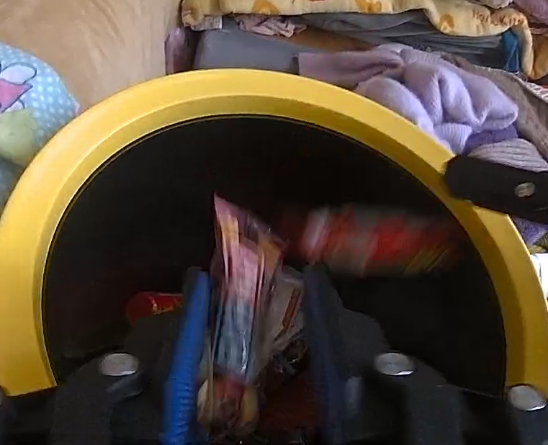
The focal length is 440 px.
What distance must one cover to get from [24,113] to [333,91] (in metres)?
0.188

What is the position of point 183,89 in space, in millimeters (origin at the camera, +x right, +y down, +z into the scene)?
(-50, -74, 236)

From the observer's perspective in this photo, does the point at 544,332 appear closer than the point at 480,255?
Yes

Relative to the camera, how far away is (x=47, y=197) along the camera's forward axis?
0.560 feet

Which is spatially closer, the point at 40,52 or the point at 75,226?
the point at 75,226

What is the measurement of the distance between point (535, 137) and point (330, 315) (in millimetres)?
598

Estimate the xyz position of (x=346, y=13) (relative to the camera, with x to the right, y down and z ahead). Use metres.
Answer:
(0.129, -0.359, 0.701)

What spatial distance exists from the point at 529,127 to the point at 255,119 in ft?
1.600

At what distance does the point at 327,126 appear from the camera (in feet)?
0.908

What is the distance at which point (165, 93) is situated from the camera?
22.9 centimetres

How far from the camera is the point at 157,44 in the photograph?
0.546 meters

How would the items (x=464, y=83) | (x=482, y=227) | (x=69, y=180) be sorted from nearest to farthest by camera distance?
(x=69, y=180)
(x=482, y=227)
(x=464, y=83)

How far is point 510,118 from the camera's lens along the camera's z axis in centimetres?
53.5

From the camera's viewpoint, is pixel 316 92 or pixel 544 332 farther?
pixel 316 92

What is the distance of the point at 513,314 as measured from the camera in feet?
0.724

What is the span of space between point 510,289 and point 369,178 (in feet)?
0.384

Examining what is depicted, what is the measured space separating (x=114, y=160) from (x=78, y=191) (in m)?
0.029

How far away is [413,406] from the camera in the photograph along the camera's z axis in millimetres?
70

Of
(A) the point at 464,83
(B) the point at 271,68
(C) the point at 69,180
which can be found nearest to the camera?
(C) the point at 69,180

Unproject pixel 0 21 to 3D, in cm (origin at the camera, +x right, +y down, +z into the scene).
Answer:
(-22.1, -15.8, 28.1)

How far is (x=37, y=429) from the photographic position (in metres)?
0.065

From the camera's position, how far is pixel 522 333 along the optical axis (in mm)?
209

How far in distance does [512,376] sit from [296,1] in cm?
65.3
